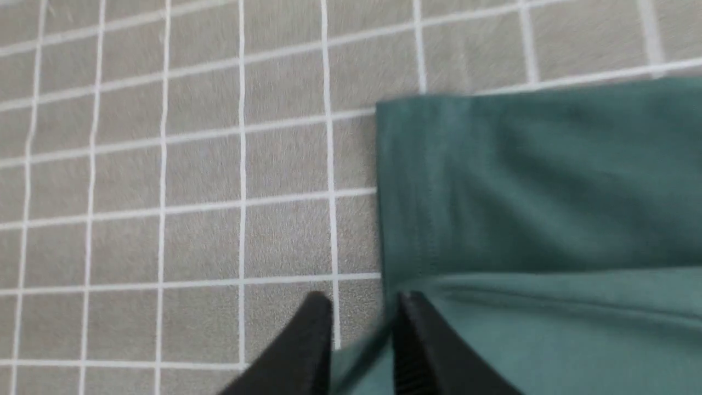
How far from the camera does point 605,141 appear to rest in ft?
0.628

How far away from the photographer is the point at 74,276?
0.270 metres

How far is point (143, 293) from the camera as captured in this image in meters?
0.254

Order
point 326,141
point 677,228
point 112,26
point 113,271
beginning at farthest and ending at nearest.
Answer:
point 112,26
point 113,271
point 326,141
point 677,228

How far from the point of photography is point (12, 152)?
299 millimetres

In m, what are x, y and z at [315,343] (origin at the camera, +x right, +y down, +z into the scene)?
(-0.007, 0.025, 0.090)

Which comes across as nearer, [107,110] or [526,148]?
[526,148]

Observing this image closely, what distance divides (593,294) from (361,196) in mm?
102

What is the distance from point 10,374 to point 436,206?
0.834 ft

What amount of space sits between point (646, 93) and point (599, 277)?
0.239 ft

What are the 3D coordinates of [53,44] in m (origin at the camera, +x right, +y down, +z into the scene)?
(-0.183, -0.097, 0.303)

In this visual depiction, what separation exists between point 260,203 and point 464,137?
10.1 cm

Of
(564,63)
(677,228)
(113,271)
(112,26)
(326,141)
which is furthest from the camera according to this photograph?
(112,26)

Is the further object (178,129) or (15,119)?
(15,119)

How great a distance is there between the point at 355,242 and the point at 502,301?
2.64 inches

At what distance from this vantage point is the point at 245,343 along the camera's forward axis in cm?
23.2

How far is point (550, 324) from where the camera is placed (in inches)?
7.38

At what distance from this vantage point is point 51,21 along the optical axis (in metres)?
0.307

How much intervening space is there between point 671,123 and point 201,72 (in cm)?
21.8

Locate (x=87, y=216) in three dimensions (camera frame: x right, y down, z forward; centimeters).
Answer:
(-14.6, 0.7, 27.3)

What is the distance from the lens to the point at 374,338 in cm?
21.3

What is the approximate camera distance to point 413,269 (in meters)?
0.210

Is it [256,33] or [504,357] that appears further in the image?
[256,33]
